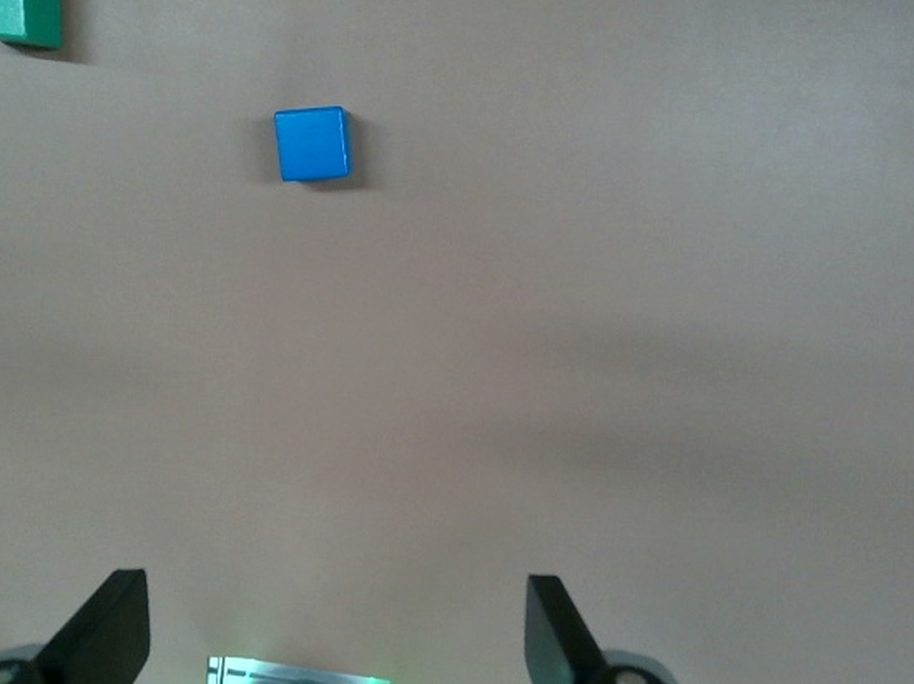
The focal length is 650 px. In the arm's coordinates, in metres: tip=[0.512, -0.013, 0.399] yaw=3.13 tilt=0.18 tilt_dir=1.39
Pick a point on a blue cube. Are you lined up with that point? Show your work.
Blue cube: at (309, 135)
Going straight down, the gripper lands at: (382, 289)
Gap right in the image ≈ -0.050 m
Gap up in the image ≈ 0.124 m
Image right, in the arm's axes = (cos(yaw), sin(yaw)) = (cos(3.13), sin(3.13)) = (-1.000, 0.012)
Image up, in the arm's axes = (-sin(yaw), cos(yaw)) = (-0.012, -1.000)
Move = gap right * image right + gap up * image up = -0.050 * (-1.000, 0.012) + 0.124 * (-0.012, -1.000) = (0.049, -0.125) m
New position = tip + move = (0.512, -0.013) + (0.049, -0.125) = (0.561, -0.138) m
Distance to move = sqrt(0.049^2 + (-0.125)^2) = 0.134 m
Lined up (within 0.02 m)? 0.134 >= 0.02, so no
